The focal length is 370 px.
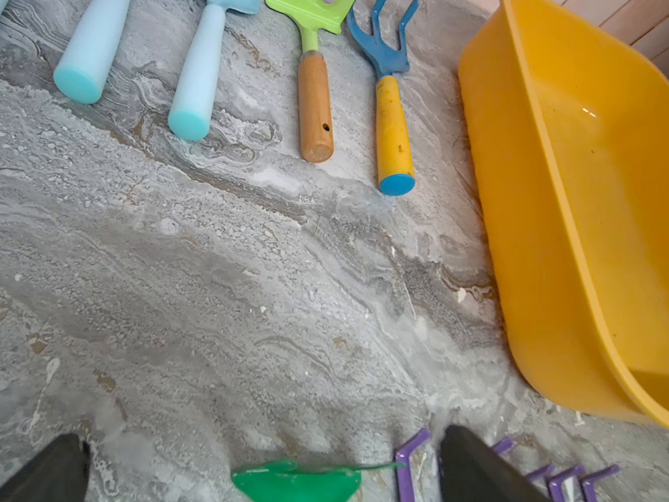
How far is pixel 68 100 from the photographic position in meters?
0.189

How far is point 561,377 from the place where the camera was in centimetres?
25.4

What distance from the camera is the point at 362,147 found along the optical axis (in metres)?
0.299

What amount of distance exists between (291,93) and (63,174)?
0.171 m

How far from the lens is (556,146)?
0.430 metres

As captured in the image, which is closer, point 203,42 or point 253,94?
point 203,42

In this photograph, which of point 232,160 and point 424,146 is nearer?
point 232,160

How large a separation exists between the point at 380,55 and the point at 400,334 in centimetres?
22.8

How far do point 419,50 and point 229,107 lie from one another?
226 mm

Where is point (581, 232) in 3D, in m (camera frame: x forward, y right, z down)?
(0.392, 0.221, -0.018)

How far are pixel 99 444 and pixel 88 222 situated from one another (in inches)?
3.99

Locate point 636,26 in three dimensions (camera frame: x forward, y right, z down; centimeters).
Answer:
(59.0, 40.7, -29.4)

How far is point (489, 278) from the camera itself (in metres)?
0.316

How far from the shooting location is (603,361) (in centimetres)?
22.6

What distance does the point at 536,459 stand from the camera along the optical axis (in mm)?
277

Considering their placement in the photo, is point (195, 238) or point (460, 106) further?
point (460, 106)

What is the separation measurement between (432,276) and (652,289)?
0.825 feet

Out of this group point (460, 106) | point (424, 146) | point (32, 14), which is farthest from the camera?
point (460, 106)

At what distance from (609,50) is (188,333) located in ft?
1.566

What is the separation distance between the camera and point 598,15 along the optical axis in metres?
0.569

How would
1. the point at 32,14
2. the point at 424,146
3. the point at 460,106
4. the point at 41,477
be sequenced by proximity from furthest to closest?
the point at 460,106 > the point at 424,146 > the point at 32,14 > the point at 41,477

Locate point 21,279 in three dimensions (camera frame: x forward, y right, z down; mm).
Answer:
(152, -149, 13)

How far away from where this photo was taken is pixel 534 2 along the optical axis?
0.371m
